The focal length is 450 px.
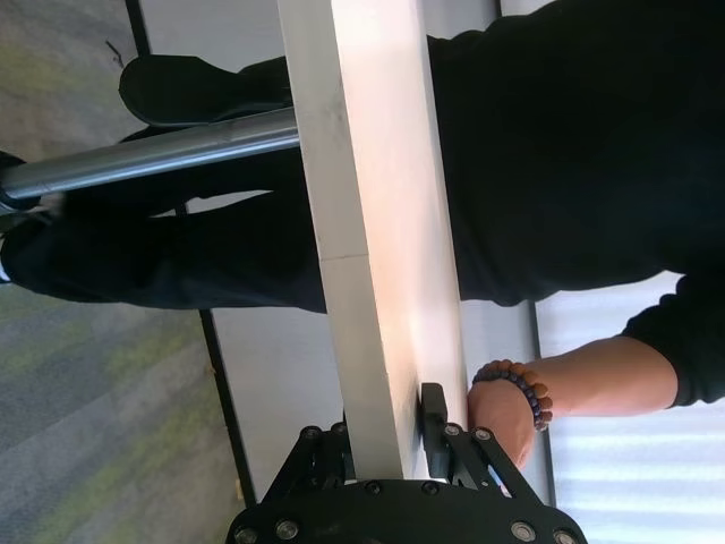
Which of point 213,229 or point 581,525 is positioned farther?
point 581,525

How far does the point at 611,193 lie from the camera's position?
42.3cm

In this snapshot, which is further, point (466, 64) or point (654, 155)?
point (466, 64)

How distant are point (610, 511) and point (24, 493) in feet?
4.633

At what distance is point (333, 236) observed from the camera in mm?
121

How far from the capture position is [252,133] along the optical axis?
0.325m

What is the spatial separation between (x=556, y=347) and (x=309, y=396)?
74.8 cm

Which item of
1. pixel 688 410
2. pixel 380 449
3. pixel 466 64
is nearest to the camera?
pixel 380 449

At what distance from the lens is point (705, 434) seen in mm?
1148

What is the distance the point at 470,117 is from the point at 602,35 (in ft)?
0.445

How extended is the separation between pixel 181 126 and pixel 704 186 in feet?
1.453

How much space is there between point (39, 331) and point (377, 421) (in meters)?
1.006

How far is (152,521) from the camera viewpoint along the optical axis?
1.116 m

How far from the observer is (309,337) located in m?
1.378

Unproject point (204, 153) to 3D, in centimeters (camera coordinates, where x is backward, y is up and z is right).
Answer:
(-33.9, 9.2, -12.0)

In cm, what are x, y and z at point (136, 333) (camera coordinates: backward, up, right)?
(-115.2, -15.3, -58.6)

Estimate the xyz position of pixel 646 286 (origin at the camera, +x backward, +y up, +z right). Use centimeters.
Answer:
(-111.5, -2.9, 71.4)

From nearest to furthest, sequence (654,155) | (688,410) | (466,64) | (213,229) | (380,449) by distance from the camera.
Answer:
(380,449) → (654,155) → (466,64) → (213,229) → (688,410)

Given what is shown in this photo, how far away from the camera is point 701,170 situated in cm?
38.5

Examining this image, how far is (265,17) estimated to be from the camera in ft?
3.953

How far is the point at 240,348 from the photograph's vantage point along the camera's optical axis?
1445 mm

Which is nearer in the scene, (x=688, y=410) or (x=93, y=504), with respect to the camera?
(x=93, y=504)

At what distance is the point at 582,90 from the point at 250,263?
15.84 inches
